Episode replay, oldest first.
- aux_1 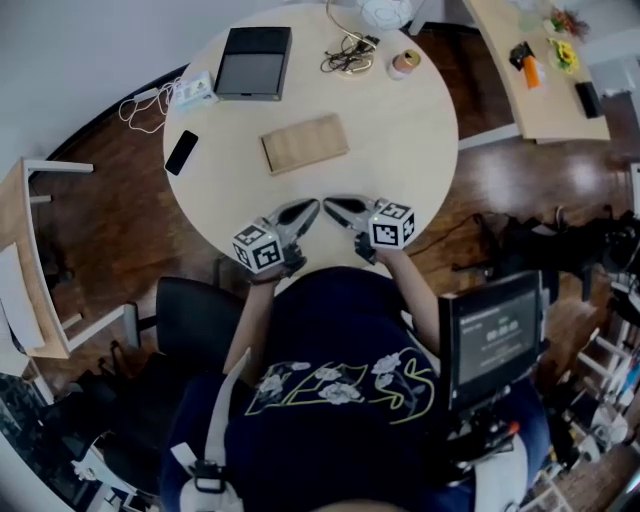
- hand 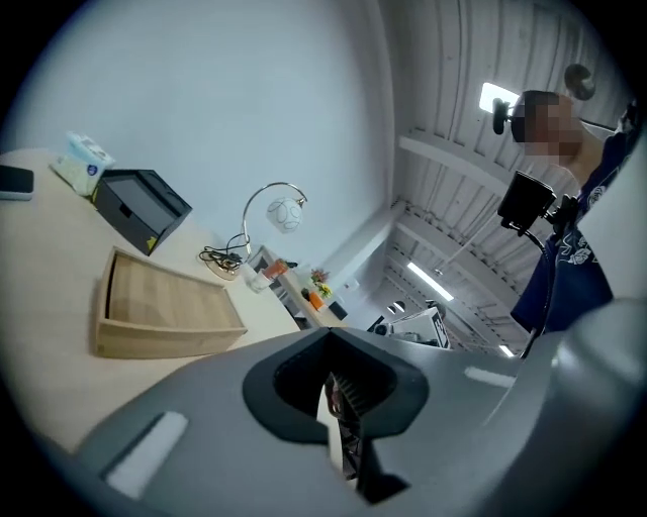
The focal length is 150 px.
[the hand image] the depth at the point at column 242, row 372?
Around 5.1 cm.
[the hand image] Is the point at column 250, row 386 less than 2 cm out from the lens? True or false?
False.
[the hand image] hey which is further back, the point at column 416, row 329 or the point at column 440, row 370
The point at column 416, row 329.
